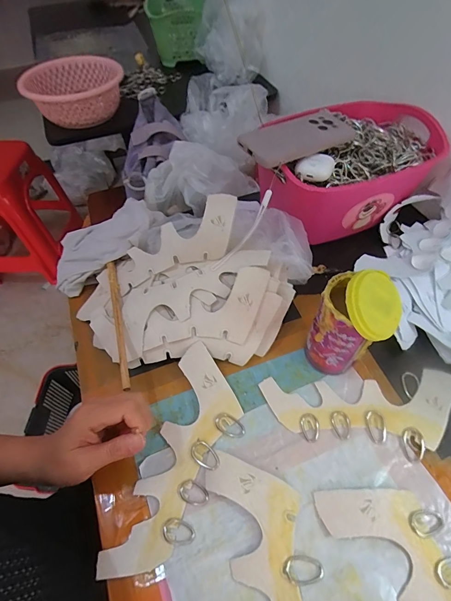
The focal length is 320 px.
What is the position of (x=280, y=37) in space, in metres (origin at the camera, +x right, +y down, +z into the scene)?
(0.157, -0.750, 0.905)

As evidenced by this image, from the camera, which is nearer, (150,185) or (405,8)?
(150,185)

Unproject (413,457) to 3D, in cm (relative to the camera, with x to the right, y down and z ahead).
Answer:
(19.7, 16.5, 33.3)

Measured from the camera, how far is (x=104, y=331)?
16.01 inches

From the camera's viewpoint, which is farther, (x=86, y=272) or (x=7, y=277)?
(x=7, y=277)

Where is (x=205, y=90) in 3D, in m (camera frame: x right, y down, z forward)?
(-0.049, -0.515, 0.777)

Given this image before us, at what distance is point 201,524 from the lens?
0.306 m

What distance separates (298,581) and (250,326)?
9.60 inches

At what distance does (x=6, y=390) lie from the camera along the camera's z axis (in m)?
1.176

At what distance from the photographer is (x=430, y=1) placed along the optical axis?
896 millimetres

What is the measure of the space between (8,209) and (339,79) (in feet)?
4.102

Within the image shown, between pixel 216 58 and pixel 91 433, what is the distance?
97.3 centimetres

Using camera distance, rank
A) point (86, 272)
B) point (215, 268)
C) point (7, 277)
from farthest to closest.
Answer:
point (7, 277)
point (86, 272)
point (215, 268)

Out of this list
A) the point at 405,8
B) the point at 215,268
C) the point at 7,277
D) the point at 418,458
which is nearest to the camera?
the point at 418,458

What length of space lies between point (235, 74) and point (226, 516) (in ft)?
3.271

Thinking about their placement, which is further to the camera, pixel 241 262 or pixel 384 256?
pixel 384 256

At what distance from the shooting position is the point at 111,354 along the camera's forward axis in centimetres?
39.7

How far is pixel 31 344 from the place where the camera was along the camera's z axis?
50.07 inches

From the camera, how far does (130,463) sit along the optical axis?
1.104 feet

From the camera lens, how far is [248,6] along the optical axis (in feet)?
2.653

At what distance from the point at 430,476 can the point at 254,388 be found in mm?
197

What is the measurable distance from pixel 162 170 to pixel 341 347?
0.438 meters

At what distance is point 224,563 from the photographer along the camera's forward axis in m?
0.289
